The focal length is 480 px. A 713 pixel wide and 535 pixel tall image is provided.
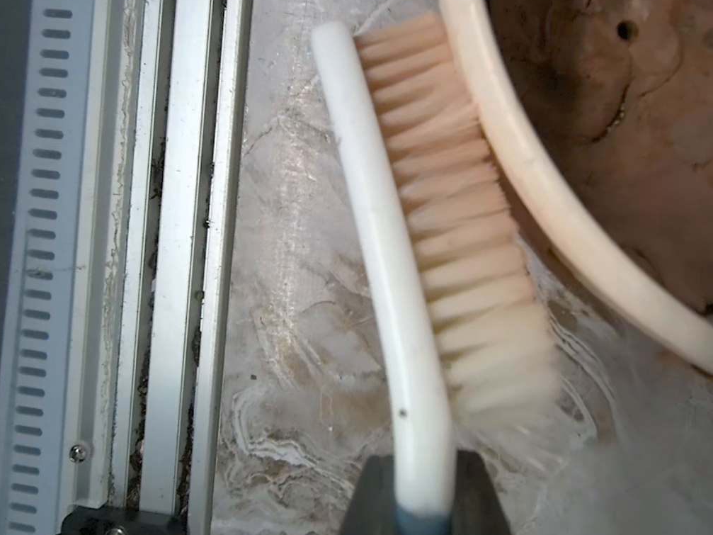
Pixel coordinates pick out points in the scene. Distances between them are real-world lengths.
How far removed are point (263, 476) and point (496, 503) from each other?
0.784 feet

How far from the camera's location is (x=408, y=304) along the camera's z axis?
0.082 metres

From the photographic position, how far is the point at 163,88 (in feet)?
0.943

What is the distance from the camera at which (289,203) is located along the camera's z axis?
0.899 feet

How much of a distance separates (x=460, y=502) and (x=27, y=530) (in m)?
0.345

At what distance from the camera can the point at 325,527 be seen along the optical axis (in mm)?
292

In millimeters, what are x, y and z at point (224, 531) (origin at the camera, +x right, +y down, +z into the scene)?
(-72, 138, 306)

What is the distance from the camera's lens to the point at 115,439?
0.315 metres

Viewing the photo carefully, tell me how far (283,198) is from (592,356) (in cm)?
18.8

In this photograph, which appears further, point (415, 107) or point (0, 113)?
point (0, 113)

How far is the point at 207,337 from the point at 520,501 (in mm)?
195

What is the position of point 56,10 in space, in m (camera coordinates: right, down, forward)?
(-0.173, -0.141, 0.291)

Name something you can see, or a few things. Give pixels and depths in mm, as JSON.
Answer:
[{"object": "white plastic brush", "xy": [394, 256], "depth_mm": 83}]

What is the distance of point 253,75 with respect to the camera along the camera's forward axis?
0.270 m

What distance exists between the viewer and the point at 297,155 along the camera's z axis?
10.61 inches

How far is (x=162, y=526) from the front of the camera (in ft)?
1.008

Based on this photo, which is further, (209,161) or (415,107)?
(209,161)
